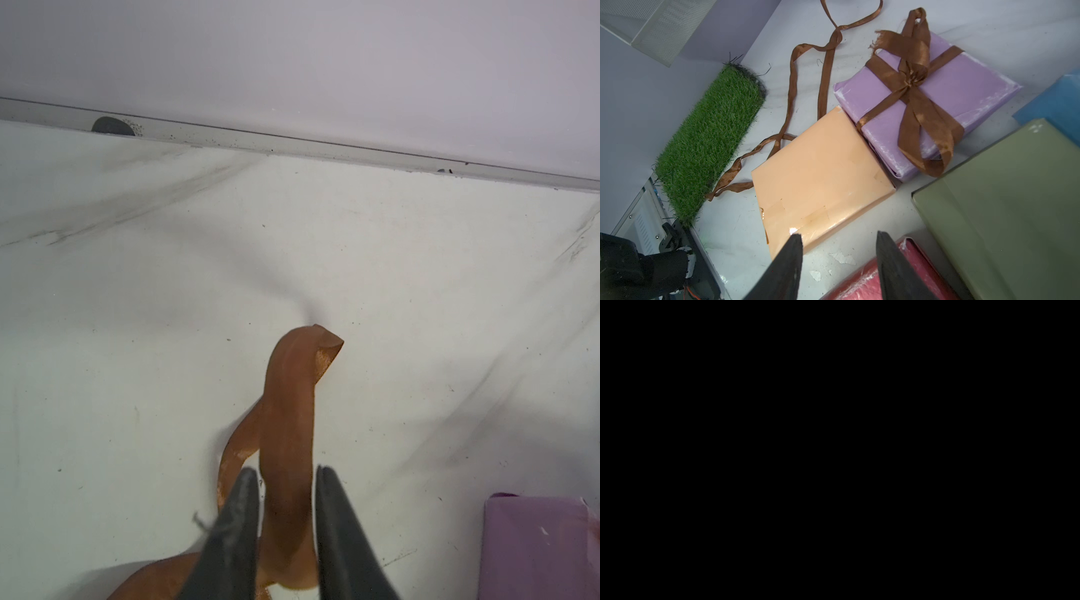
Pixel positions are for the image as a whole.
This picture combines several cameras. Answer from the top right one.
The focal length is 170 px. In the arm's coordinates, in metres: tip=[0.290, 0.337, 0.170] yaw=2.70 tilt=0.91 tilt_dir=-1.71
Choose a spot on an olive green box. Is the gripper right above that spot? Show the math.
Olive green box: pixel (1003, 208)
Going straight down, the gripper lands at: (877, 231)
Gap right in the image ~ 0.114 m
Gap up in the image ~ 0.021 m
Image right, in the arm's axes = (cos(yaw), sin(yaw)) = (cos(2.70), sin(2.70)) = (-0.904, 0.427)
Image up, in the arm's axes = (-sin(yaw), cos(yaw)) = (-0.427, -0.904)
Move = gap right * image right + gap up * image up = 0.114 * (-0.904, 0.427) + 0.021 * (-0.427, -0.904) = (-0.112, 0.030) m
Target = tip + move = (0.290, 0.337) + (-0.112, 0.030) = (0.178, 0.367) m
Length of the move = sqrt((-0.112)**2 + 0.030**2) = 0.116 m
Lined up (within 0.02 m)? 0.116 >= 0.02, so no
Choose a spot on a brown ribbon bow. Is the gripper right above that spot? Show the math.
Brown ribbon bow: pixel (911, 75)
Going straight down, the gripper lands at: (877, 231)
Gap right in the image ~ 0.061 m
Gap up in the image ~ 0.148 m
Image right, in the arm's axes = (cos(yaw), sin(yaw)) = (cos(2.70), sin(2.70)) = (-0.904, 0.427)
Image up, in the arm's axes = (-sin(yaw), cos(yaw)) = (-0.427, -0.904)
Move = gap right * image right + gap up * image up = 0.061 * (-0.904, 0.427) + 0.148 * (-0.427, -0.904) = (-0.118, -0.108) m
Target = tip + move = (0.290, 0.337) + (-0.118, -0.108) = (0.172, 0.229) m
Length of the move = sqrt((-0.118)**2 + (-0.108)**2) = 0.160 m
Lined up (within 0.02 m)? 0.160 >= 0.02, so no
